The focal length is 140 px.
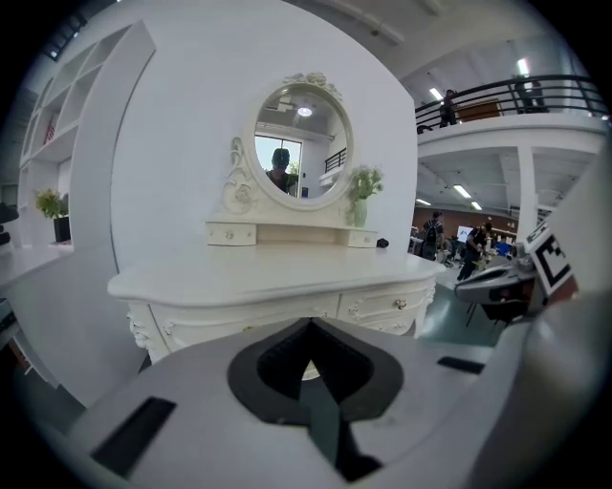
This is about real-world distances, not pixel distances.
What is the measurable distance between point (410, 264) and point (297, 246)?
1.357 ft

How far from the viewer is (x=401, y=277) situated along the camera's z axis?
33.2 cm

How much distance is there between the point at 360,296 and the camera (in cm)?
32.5

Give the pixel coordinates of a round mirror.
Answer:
[301,143]

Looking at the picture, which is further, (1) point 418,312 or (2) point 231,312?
(1) point 418,312

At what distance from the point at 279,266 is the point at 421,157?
11.817ft

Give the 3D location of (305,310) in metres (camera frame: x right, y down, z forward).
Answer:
(-0.003, 0.138, 0.283)

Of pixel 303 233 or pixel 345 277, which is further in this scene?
pixel 303 233

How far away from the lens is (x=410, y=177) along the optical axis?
0.844 m

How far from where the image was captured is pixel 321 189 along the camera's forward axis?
0.644 metres

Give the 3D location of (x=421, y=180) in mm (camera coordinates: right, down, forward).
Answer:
(3475, -1982, 3469)

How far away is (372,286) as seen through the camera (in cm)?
31.5

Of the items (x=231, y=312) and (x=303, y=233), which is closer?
(x=231, y=312)

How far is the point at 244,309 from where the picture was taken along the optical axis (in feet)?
0.734

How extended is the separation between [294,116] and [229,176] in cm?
39.9

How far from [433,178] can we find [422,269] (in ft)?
15.201

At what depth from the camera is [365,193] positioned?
59.4 centimetres

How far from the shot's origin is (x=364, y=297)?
331 mm
